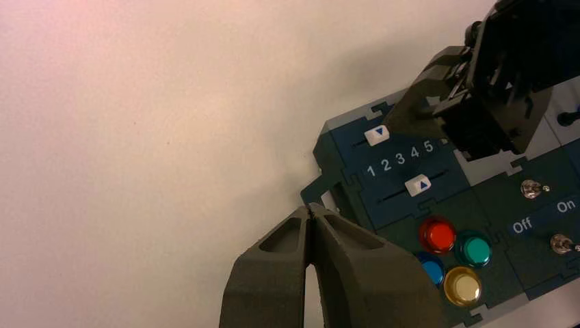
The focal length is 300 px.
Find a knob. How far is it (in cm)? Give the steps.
Position in the image: (377, 135)
Endpoints: (366, 140), (387, 130)
Apparent span = √((387 − 366)² + (140 − 130)²) = 23 px
Actual span ≈ 2.1 cm
Depth = focal length × actual span ÷ apparent span = 300 × 2.1 ÷ 23 = 27.4 cm
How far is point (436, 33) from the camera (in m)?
0.39
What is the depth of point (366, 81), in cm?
37.7
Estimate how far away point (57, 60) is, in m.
0.38
